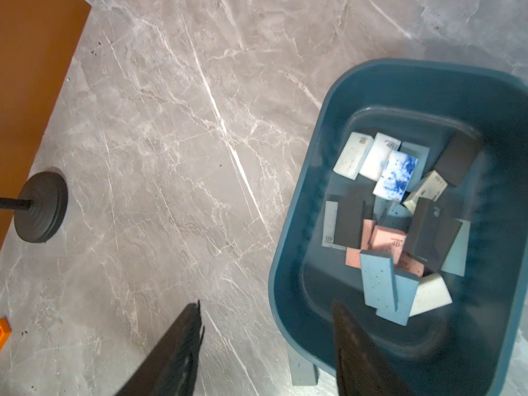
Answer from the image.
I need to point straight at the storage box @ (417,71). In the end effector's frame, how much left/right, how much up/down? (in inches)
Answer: 5.1 right, 2.7 up
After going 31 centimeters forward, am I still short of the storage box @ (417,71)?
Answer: No
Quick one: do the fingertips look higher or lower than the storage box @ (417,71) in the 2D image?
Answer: Lower
